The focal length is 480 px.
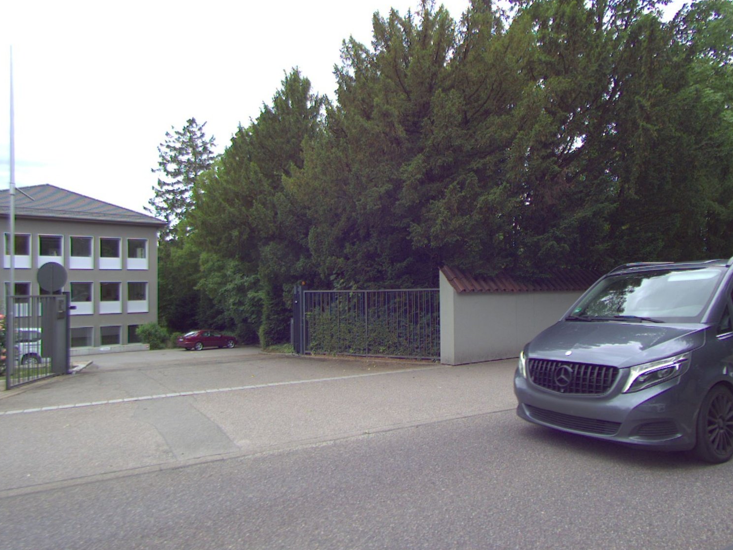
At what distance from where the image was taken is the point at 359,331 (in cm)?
1179

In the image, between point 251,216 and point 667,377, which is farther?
point 251,216

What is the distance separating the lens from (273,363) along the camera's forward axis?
10.2 metres

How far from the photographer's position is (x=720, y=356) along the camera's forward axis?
446 centimetres

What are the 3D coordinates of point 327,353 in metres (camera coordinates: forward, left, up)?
(11.64, 0.94, -1.83)

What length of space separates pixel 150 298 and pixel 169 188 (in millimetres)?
22728

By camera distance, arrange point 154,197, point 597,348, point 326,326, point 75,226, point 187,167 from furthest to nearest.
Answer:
point 187,167 → point 154,197 → point 75,226 → point 326,326 → point 597,348

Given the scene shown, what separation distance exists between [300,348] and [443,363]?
4832 mm

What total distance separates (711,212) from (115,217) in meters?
41.1

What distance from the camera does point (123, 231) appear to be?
4121 centimetres

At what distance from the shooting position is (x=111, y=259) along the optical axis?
40.8 meters

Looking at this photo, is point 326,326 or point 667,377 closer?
point 667,377

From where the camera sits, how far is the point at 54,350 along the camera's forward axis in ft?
32.6

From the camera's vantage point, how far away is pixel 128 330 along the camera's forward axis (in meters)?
45.6

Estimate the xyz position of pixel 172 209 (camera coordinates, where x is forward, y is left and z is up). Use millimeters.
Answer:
(61912, 24737, 8060)

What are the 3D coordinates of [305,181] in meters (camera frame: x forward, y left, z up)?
(11.43, 1.45, 2.12)

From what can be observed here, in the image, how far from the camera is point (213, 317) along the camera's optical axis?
55436 mm

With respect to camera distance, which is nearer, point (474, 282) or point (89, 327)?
point (474, 282)

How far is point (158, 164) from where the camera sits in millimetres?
59392

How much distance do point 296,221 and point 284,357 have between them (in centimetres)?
483

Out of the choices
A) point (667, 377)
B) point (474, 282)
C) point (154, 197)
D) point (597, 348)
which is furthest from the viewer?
point (154, 197)

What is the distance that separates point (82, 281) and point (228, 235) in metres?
34.3

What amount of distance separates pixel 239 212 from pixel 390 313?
628 centimetres
